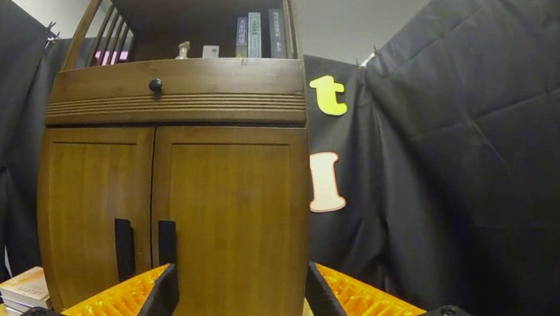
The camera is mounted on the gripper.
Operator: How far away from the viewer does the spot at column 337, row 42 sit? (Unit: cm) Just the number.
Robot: 163.8
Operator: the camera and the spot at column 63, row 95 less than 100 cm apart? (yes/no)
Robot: yes
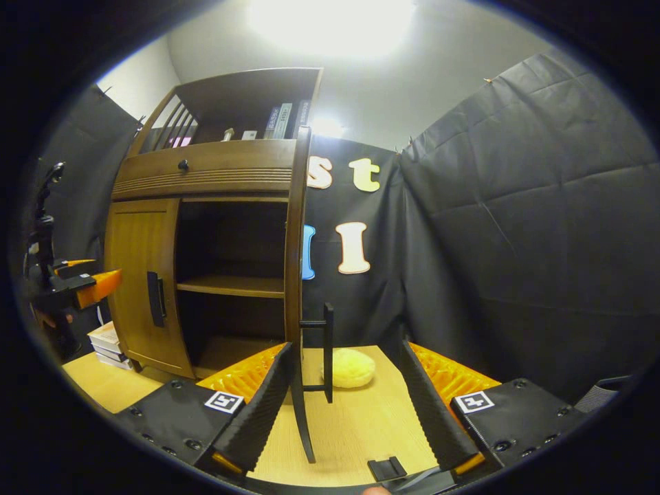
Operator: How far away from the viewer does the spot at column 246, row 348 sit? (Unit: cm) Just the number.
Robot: 66.7
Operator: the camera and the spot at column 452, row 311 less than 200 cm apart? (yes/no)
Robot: yes
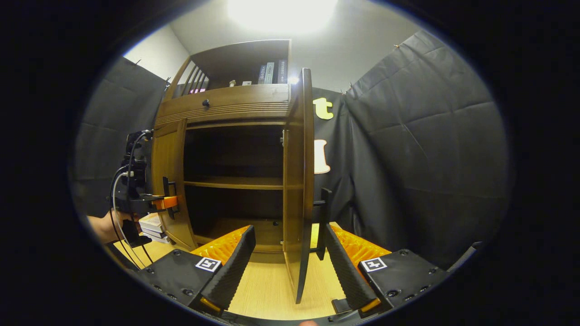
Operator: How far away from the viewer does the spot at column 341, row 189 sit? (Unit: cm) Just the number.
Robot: 125.5
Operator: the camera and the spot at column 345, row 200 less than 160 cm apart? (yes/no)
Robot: yes
